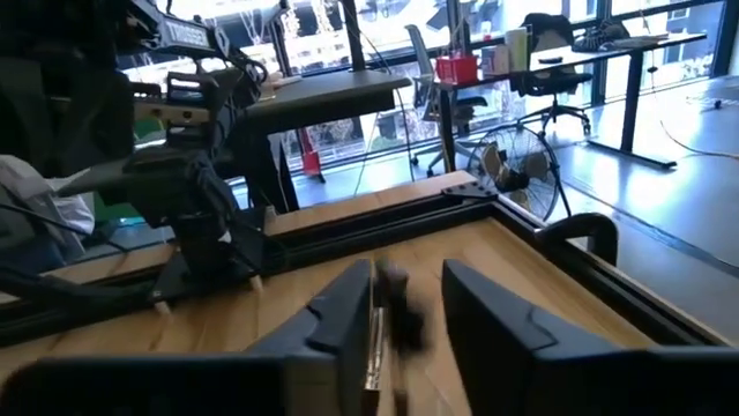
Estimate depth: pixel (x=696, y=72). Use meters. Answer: approx. 3.788 meters
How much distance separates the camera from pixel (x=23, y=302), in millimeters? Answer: approx. 444 millimeters
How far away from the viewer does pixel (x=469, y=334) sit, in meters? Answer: approx. 0.084 meters
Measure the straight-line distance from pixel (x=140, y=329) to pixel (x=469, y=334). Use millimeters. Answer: approx. 421 millimeters
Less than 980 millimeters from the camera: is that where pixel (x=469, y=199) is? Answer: yep
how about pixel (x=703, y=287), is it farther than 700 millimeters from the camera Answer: yep
